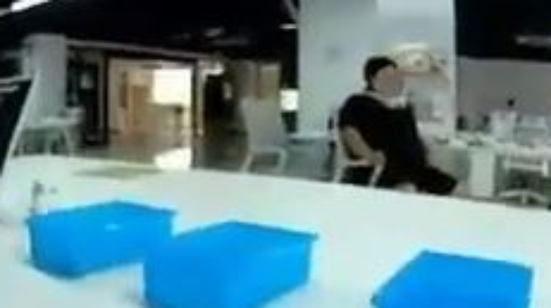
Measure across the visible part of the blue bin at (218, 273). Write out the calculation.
True size ≈ 16.1 cm
Opposite edges: (147, 262), (301, 284)
Size in pixels = √((301 - 147)² + (284 - 262)²) = 156 px
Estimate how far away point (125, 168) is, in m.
1.483
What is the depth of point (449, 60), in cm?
374.3
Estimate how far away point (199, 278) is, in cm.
44.2
